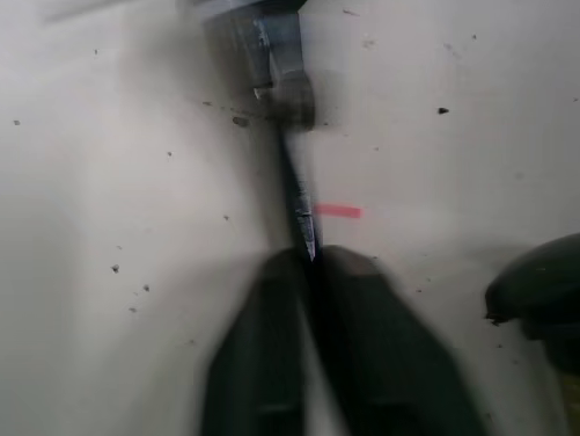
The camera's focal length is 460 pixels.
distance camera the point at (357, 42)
4.3 inches.
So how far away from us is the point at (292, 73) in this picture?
Maybe 3.8 inches.
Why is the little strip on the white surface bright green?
It isn't green; it's pinkish red.
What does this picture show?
A blurry close-up of a dark gripper at a thin, dark object above a pale, speckled surface.
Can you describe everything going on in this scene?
Two dark gripper fingers reach in from the bottom, meeting around a thin, dark, shiny object that leads up to a blurry dark and metallic part at the top. The pale surface beneath is scattered with small dark specks and has a short pinkish-red strip on it. A rounded dark object sits at the right edge.
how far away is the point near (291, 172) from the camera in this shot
The camera is 4.0 inches from the point near (291, 172).
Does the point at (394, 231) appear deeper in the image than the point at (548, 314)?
Yes.
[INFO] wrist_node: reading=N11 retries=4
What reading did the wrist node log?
N11
